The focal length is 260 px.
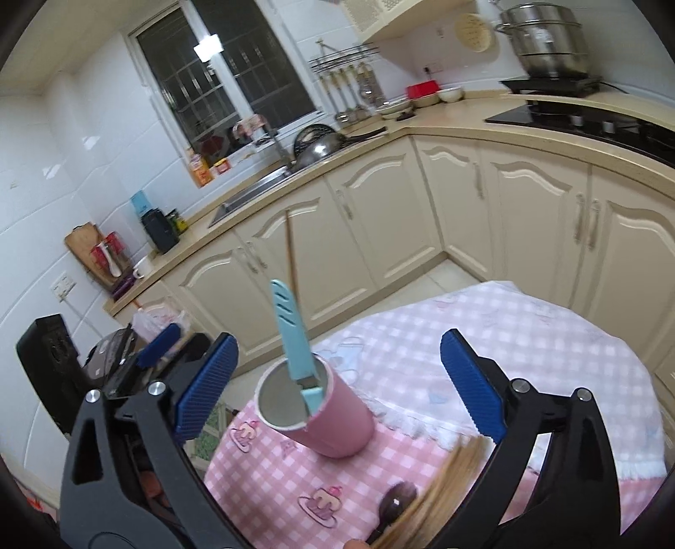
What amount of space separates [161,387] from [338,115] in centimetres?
164.2

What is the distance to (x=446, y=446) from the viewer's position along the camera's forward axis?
0.191 metres

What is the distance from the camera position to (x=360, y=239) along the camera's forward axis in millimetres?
1197

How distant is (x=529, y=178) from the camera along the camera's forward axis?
557mm

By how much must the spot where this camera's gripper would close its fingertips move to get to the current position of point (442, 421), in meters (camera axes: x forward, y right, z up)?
(0.086, 0.105, -0.129)

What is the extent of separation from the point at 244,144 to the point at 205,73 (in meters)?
0.578

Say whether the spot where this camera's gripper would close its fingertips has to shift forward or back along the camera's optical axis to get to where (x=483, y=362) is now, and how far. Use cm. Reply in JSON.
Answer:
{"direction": "back", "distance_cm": 4.7}

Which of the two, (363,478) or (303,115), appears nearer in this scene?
(363,478)

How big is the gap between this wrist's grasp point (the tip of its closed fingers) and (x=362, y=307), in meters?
1.274

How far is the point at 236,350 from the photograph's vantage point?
111 mm

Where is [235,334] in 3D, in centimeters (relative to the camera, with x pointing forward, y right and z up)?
(122.7, -53.8, -38.0)

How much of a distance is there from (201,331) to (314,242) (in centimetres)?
74.2

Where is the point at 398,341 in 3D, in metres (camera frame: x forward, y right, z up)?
(0.327, 0.076, -0.107)

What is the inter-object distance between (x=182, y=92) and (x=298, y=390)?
176.7 centimetres

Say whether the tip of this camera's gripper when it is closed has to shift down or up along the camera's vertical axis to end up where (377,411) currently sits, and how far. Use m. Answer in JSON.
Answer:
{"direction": "down", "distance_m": 0.130}

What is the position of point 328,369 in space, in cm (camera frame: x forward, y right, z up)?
(20.9, -1.0, -9.3)

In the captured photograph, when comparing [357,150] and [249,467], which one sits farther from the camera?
[357,150]

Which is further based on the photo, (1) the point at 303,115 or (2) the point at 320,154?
(1) the point at 303,115

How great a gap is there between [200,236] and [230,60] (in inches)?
45.34

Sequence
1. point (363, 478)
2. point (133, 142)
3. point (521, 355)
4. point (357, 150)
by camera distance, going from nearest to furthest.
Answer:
point (363, 478) < point (521, 355) < point (357, 150) < point (133, 142)

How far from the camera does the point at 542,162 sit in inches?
18.92

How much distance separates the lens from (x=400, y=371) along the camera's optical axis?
11.31 inches

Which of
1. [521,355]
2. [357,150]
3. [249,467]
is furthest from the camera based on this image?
[357,150]

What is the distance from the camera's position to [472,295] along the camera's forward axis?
12.66 inches

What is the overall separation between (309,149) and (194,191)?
2.610 feet

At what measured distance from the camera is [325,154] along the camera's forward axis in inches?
43.25

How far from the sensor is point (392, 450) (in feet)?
0.702
